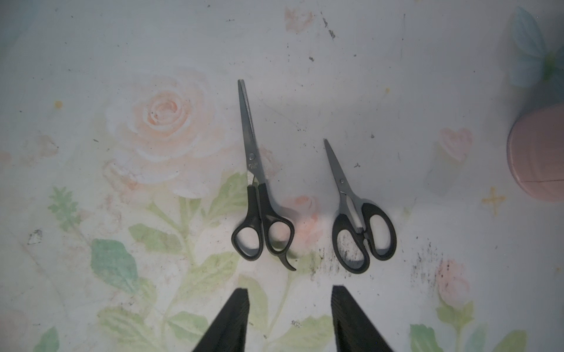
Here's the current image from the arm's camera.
(1) Could you estimate how far pixel column 368, row 229 is from the camera?
A) 130 mm B) 92 mm C) 256 mm D) 182 mm
Solution: D
(2) What distance separates pixel column 225, row 285 from the camera?
A) 349 mm B) 174 mm
Solution: B
(3) Tell me if pixel column 87, row 78 is beyond 100 mm from the camera.
A) Yes B) No
Solution: A
(4) Determine whether pixel column 374, row 320 is located at a distance greater than 90 mm from the camera.
A) Yes B) No
Solution: A
